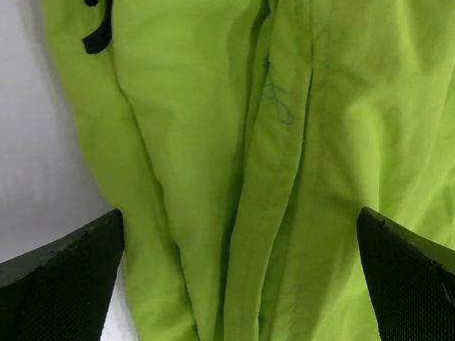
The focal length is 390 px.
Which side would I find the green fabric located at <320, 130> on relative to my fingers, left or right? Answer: Horizontally, the green fabric located at <320, 130> is offset from the gripper to the right.
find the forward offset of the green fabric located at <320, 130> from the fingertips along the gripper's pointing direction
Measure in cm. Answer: For the fingertips to be even with the green fabric located at <320, 130>, the arm must advance 2.5 cm.
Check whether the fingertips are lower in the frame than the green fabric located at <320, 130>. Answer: Yes.
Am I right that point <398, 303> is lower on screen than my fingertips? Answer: Yes.
